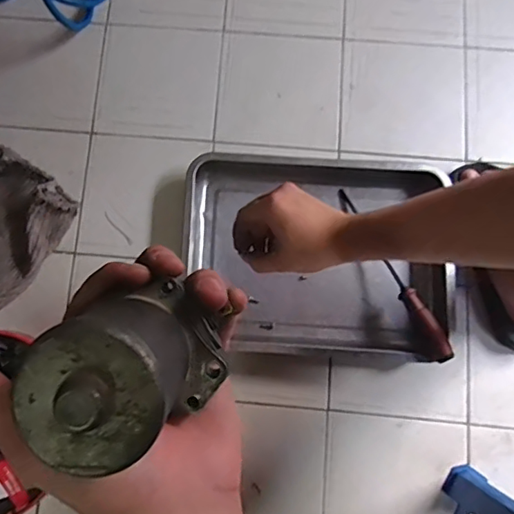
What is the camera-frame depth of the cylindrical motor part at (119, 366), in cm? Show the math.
Edges: (19, 433), (218, 323)
Physical size across the line of sight: about 8.3 cm
Size in pixels = sqrt((218 - 19)^2 + (433 - 323)^2) = 227 px
Focal length: about 530 px
Depth = focal length * physical size / size in pixels = 530 * 8.3 / 227 = 19.4 cm
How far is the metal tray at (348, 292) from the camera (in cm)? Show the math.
Edges: (187, 267), (454, 267)
Physical size across the line of sight: about 39.3 cm
Size in pixels = 454 - 187 = 267 px
Depth = focal length * physical size / size in pixels = 530 * 39.3 / 267 = 78.0 cm
